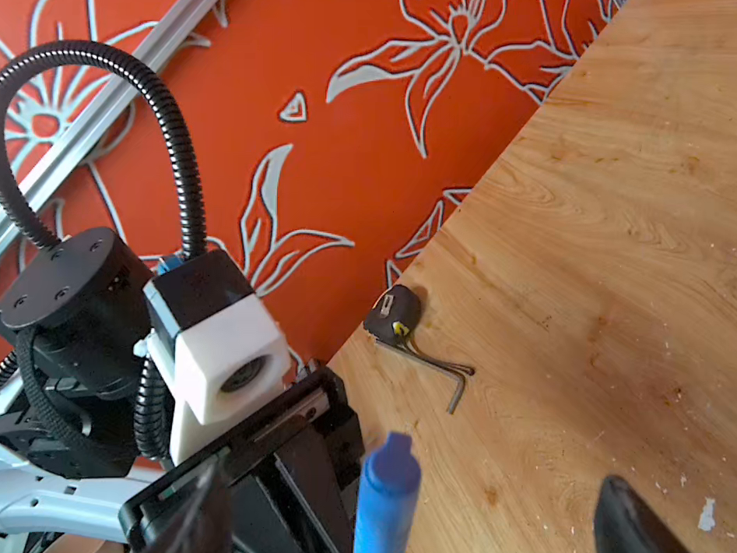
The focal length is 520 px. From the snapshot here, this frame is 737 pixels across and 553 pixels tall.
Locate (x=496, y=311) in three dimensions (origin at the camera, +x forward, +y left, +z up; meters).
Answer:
(0.589, -0.147, -0.035)

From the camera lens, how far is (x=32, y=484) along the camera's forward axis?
43.1 cm

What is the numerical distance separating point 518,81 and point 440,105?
0.136 m

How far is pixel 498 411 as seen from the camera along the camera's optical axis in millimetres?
518

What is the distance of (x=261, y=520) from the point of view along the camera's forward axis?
21.7 centimetres

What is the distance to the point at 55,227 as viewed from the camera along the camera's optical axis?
2.175 ft

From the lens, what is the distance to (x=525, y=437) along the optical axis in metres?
0.481

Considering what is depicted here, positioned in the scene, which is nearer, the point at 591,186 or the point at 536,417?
the point at 536,417

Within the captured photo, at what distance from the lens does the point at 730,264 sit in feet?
1.356

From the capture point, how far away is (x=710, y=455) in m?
0.362

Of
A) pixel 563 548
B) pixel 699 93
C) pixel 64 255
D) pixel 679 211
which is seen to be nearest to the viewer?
pixel 64 255

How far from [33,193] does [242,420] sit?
1.710 feet

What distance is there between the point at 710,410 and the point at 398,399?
0.340 meters

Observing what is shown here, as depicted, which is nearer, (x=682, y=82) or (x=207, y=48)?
(x=682, y=82)

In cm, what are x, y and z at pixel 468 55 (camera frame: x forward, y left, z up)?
(73.2, -14.8, 30.7)

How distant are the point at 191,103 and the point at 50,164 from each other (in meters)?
0.167

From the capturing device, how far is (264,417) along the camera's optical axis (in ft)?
0.815

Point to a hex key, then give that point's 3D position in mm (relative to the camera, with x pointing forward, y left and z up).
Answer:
(461, 377), at (576, -102, -99)
